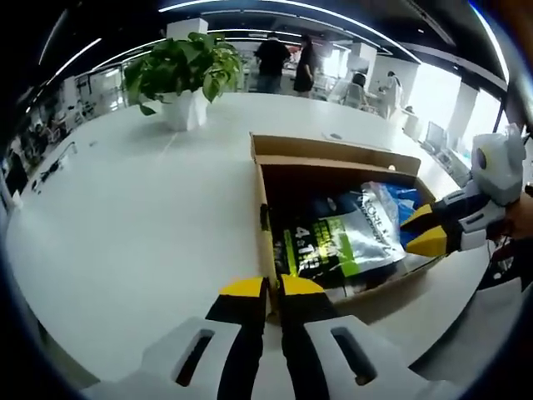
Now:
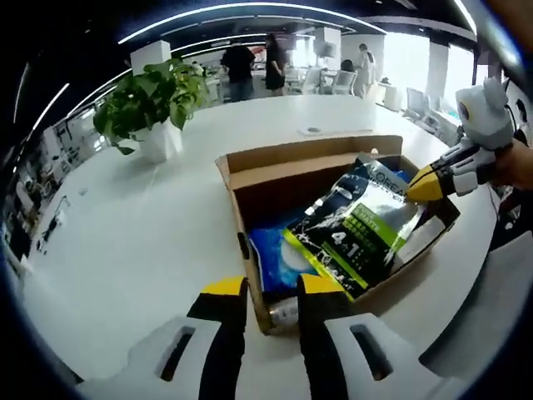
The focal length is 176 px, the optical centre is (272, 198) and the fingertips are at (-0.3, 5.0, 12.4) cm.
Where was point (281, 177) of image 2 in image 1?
[310, 165]
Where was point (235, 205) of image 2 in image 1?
[260, 178]
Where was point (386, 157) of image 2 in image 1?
[402, 175]
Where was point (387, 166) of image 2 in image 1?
[402, 183]
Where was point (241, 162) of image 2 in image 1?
[265, 146]
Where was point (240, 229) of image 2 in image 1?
[264, 201]
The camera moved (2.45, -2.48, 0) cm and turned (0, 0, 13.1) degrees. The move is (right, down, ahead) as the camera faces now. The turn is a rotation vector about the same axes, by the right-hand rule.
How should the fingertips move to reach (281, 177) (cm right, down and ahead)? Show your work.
In image 1: (310, 165)
Lens distortion: small
Corrected for the turn = (310, 165) rotated by (0, 0, -13.1) degrees = (302, 157)
Shift in x = 302 - 281 = 21 px
Pixels from centre = 302 - 272 = 30 px
Depth = (focal length · move right - pixels from centre · move ahead) / shift = (176 · 2.45 - 30 · 0) / 21 = (431.2 - 0) / 21 = 431.2 / 21 = 20.5 cm
Right of the camera ≈ 0.9 cm
Down from the camera ≈ -2.4 cm
Offset = (right, down, depth) - fingertips = (0.9, -2.4, 20.5) - (-0.3, 5.0, 12.4) = (1.2, -7.4, 8.1) cm
Would the fingertips close on that exact spot? no
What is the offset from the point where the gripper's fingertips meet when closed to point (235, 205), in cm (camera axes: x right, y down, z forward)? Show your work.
In image 1: (260, 178)
Lens distortion: small
Corrected for the turn = (260, 178) rotated by (0, 0, -13.1) degrees = (256, 181)
Shift in y = 181 - 205 = -24 px
Pixels from centre = 181 - 198 = -17 px
Depth = (focal length · move down - pixels from centre · move ahead) / shift = (176 · (-2.48) - (-17) · 0) / (-24) = (-436.48 - 0) / (-24) = -436.48 / (-24) = 18.2 cm
Right of the camera ≈ -4.0 cm
Down from the camera ≈ 0.7 cm
Offset = (right, down, depth) - fingertips = (-4.0, 0.7, 18.2) - (-0.3, 5.0, 12.4) = (-3.7, -4.3, 5.8) cm
Would the fingertips close on that exact spot? no
